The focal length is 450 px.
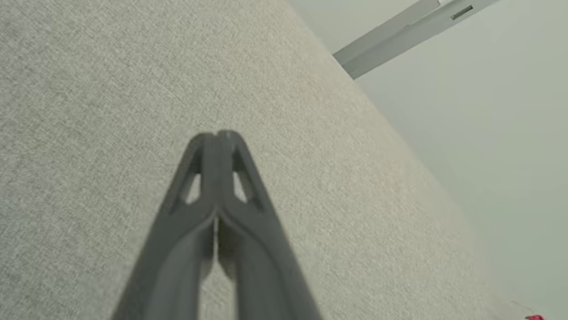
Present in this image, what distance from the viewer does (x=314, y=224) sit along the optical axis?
1.029ft

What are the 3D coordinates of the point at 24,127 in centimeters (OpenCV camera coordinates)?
(-10.8, -1.3, 17.0)

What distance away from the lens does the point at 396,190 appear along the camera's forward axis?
0.463m

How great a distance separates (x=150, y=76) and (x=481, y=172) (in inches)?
36.79

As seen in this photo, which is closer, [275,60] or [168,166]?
[168,166]

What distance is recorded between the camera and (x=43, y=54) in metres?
0.188

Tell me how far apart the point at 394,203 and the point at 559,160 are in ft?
2.342

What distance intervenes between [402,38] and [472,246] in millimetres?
395

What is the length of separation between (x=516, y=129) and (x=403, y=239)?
2.120 ft

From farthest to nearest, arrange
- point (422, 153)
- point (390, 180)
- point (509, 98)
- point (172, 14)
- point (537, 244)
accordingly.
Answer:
point (537, 244)
point (422, 153)
point (509, 98)
point (390, 180)
point (172, 14)

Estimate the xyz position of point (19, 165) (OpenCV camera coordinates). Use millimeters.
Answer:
(-105, 3, 164)

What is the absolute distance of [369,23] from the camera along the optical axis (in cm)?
82.3

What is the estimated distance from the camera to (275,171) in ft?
0.984

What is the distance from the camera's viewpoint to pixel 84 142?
191 millimetres

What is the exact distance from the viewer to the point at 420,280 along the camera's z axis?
415 mm

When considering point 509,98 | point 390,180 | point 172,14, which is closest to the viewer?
point 172,14

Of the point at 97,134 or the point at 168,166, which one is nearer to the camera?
the point at 97,134

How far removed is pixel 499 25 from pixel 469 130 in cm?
22.6

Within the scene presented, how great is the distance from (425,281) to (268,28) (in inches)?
10.21

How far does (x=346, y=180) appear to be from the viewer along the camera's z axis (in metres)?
0.381

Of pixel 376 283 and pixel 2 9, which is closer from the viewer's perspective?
pixel 2 9

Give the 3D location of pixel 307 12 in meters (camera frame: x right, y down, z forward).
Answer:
(0.042, -0.268, 0.811)

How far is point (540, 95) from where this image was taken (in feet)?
2.954
